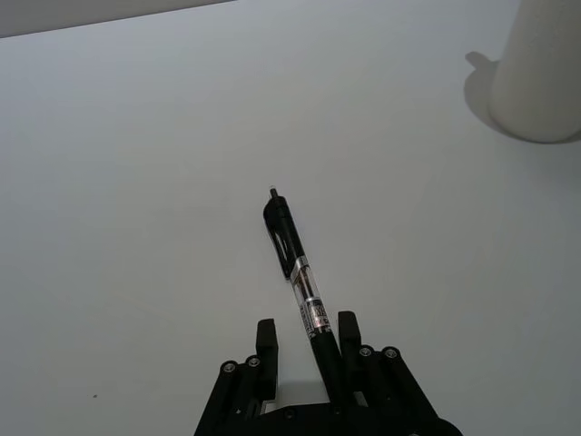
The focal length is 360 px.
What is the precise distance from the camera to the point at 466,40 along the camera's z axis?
282 mm

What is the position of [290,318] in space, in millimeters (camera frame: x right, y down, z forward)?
(-1, 52, 176)

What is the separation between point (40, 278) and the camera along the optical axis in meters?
0.192

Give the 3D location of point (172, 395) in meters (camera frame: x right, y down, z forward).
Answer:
(-0.054, 0.083, 0.162)

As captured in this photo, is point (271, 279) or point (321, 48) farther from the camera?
point (321, 48)

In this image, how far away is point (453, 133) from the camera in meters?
0.230

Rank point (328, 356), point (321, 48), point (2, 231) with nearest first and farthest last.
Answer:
1. point (328, 356)
2. point (2, 231)
3. point (321, 48)

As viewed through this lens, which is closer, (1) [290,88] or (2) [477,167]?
(2) [477,167]

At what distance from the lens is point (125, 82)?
274 millimetres

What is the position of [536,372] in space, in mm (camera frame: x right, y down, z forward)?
(109, 71, 157)

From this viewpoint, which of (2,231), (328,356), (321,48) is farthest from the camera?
(321,48)

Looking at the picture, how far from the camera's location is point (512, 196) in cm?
20.4

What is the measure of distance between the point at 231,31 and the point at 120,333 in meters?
0.254

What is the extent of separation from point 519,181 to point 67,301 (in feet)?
0.856

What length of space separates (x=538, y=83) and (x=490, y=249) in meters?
0.099

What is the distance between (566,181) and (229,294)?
0.670 ft

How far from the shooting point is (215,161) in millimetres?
228

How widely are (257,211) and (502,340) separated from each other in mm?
140

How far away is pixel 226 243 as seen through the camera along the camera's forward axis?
0.651 ft

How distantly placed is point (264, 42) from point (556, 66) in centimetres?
20.4

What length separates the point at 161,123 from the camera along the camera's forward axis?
24.9 centimetres

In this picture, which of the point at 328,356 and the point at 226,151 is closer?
the point at 328,356

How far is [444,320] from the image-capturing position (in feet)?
0.562
